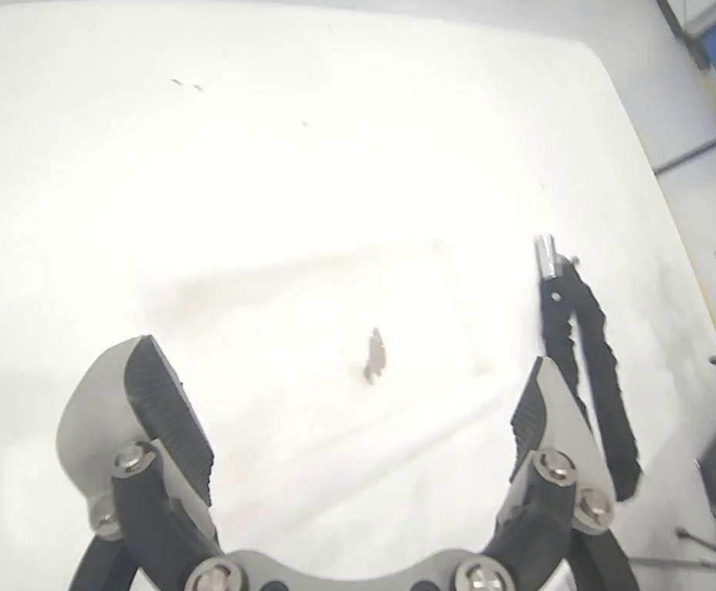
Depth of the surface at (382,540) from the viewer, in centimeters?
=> Approximately 24.5 cm
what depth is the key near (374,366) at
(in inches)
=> Approximately 10.4 in
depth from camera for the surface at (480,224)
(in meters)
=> Approximately 0.384 m
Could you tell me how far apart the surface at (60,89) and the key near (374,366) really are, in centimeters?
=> Approximately 27.4 cm
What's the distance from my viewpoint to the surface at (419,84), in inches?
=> Approximately 15.7 in
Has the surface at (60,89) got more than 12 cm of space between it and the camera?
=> Yes
